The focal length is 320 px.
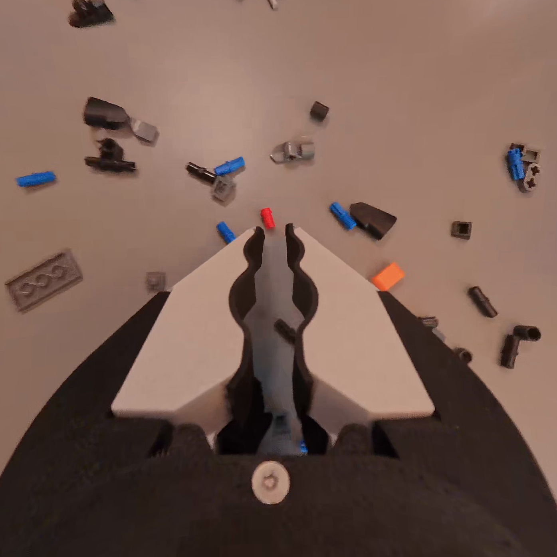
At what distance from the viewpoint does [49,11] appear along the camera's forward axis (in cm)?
16.6

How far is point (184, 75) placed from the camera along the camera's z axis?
6.57 inches

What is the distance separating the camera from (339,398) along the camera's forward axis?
0.07m

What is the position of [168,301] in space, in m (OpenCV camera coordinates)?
(-0.031, 0.006, 0.090)

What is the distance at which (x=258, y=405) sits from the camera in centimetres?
15.4

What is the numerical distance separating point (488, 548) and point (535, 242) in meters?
0.17

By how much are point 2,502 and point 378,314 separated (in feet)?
0.27

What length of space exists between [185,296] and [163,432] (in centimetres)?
3.9

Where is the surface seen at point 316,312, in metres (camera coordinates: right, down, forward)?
(0.010, 0.009, 0.088)

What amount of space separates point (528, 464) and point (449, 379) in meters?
0.02

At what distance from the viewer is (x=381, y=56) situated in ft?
0.57

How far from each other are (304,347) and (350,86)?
15.6 cm

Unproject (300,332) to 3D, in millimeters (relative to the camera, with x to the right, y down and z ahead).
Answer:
(6, 13, 82)

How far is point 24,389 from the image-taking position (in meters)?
0.15

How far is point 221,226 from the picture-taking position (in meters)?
0.16

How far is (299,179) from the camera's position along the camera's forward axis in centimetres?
16.5

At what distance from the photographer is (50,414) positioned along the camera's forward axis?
6.3cm

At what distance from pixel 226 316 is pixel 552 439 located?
173mm
